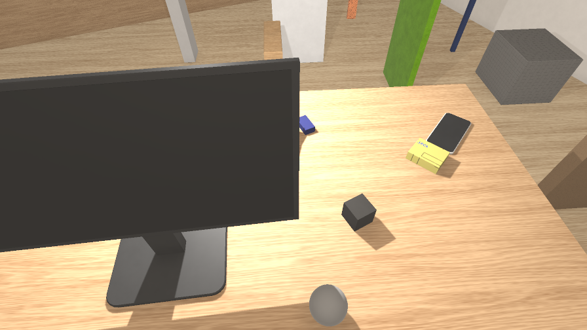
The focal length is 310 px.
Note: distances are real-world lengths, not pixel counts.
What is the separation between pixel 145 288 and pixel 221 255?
0.147m

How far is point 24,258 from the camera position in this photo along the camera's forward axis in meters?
0.634

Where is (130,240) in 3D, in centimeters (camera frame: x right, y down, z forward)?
(-34.0, 15.7, 64.7)

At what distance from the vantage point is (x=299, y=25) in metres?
2.448

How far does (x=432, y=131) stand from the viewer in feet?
2.792

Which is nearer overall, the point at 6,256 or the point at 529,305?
the point at 529,305

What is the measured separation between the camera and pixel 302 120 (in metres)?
0.872

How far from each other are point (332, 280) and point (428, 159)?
0.384 meters

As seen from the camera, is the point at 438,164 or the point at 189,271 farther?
the point at 438,164

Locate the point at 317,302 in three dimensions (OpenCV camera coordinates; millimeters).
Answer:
(40, 228, 517)

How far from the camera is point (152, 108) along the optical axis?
0.345 m

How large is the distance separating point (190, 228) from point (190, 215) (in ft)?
0.140

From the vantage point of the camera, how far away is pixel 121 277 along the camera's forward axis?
59.7 centimetres

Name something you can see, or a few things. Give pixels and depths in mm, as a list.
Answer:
- ball (328,305): 508 mm
- monitor (151,167): 416 mm
- block (358,212): 641 mm
- phone (449,132): 849 mm

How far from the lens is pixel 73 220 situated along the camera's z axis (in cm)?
48.6

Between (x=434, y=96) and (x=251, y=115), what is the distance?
783 millimetres

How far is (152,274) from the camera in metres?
0.601
